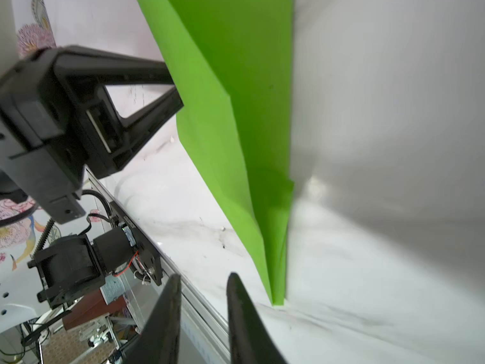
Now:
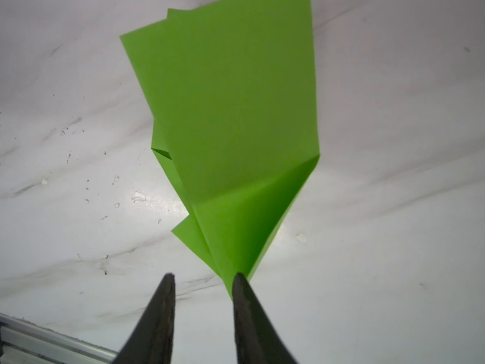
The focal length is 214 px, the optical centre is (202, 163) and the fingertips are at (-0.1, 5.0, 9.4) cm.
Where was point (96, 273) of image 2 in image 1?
[215, 243]
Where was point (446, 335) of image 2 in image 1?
out of view
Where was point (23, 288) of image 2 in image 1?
[167, 233]
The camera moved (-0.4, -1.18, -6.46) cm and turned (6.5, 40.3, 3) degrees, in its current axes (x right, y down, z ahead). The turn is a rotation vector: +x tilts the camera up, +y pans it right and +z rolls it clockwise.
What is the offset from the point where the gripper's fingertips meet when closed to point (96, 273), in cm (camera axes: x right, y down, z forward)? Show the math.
Match in image 1: (215, 243)
Lens distortion: small
With the camera's turn undone = (215, 243) rotated by (-6.5, -40.3, -3) degrees = (44, 301)
Parallax in x = 44 - 96 = -52 px
Pixels from centre = 44 - 202 = -158 px
Depth = (focal length * move right - pixels from centre * move ahead) / parallax = (214 * (-0.4) - (-158) * (-6.46)) / (-52) = (-85.6 - 1020.68) / (-52) = -1106.28 / (-52) = 21.3 cm
Right of the camera: about -10.6 cm
Down from the camera: about 10.3 cm
From the fingertips = (right, down, depth) - fingertips = (-10.6, 10.3, 21.3) - (-0.1, 5.0, 9.4) = (-10.5, 5.3, 11.9) cm
Between the fingers? no
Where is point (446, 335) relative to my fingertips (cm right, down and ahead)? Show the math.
Match in image 1: out of view, so can't triangulate
Estimated depth: about 16.4 cm
Right of the camera: about 18.7 cm
Down from the camera: about 12.4 cm
From the fingertips = (right, down, depth) - fingertips = (18.7, 12.4, 16.4) - (-0.1, 5.0, 9.4) = (18.8, 7.4, 7.0) cm
Between the fingers? no
